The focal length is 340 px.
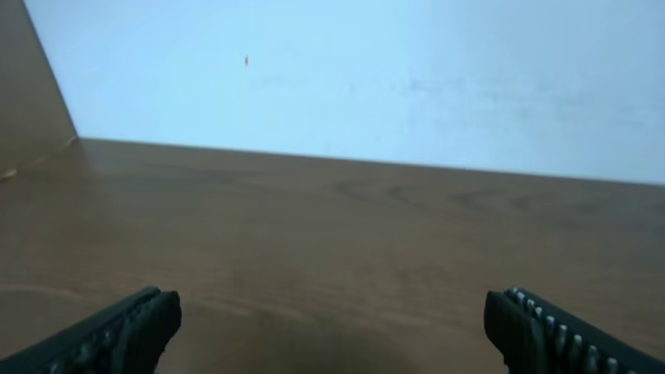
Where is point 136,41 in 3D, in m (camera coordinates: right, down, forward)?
(-0.328, -0.242, 0.552)

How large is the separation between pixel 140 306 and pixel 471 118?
58.8cm

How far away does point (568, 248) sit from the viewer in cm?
46.0

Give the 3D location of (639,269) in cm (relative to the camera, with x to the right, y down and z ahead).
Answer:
(39.5, 10.6, 43.4)

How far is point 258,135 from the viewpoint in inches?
24.61

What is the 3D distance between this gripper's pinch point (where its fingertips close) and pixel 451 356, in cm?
28.4

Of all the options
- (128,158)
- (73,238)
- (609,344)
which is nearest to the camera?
(609,344)

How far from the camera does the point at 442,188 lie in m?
0.571

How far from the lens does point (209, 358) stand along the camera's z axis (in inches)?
12.09

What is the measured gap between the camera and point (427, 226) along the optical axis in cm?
48.4

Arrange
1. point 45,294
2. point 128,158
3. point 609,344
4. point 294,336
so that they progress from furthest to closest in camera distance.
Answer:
point 128,158, point 45,294, point 294,336, point 609,344

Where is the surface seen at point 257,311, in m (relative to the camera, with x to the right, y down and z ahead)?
(-0.082, 0.129, 0.353)

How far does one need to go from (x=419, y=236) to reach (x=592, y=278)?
0.216m

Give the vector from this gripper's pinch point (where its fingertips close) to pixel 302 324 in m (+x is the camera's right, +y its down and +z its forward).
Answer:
(-0.032, 0.106, 0.248)

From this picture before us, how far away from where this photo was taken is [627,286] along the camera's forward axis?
409mm

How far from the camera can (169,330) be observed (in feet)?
0.325

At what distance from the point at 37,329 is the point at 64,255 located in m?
0.105

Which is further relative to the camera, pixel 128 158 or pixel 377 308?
pixel 128 158

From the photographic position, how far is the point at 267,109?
598mm

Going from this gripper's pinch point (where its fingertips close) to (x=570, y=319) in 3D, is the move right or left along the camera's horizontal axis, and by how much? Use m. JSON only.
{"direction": "right", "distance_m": 0.053}

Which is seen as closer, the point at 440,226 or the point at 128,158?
the point at 440,226

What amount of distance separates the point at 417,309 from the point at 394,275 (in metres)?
0.050

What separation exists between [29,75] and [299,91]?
0.447 metres

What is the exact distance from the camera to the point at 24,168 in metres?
0.551

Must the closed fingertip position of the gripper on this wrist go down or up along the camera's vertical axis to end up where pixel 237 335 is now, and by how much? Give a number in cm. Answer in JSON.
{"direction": "down", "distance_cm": 11.1}

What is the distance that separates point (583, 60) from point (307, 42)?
0.430 m

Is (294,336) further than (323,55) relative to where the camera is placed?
No
